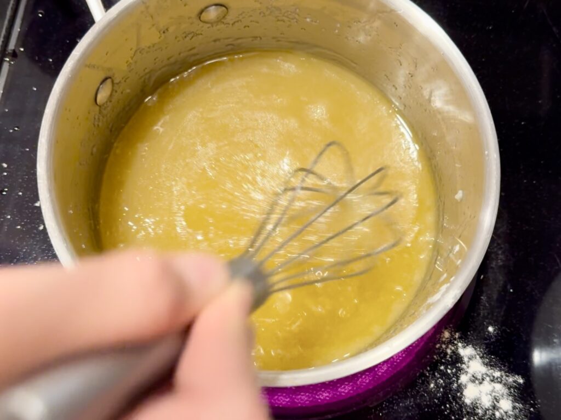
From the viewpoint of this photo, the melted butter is 34.7cm away.
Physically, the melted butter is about 14.5cm in length.
